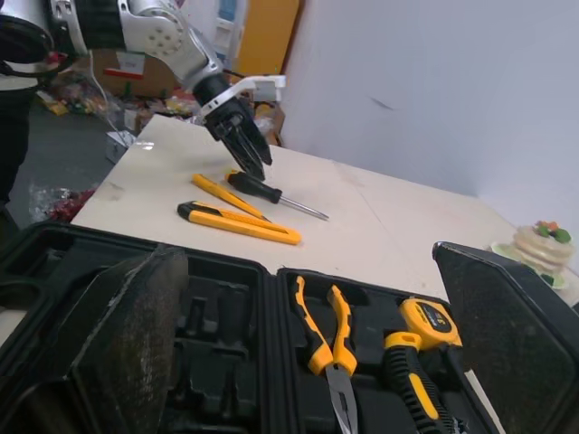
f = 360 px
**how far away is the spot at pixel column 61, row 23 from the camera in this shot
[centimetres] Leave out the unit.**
34.5

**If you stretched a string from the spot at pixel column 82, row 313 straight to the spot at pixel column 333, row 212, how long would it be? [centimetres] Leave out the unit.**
47.2

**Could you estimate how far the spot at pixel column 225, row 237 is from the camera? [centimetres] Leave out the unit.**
38.1

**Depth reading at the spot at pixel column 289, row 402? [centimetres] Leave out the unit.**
20.5

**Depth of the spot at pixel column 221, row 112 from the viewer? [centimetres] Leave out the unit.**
44.1

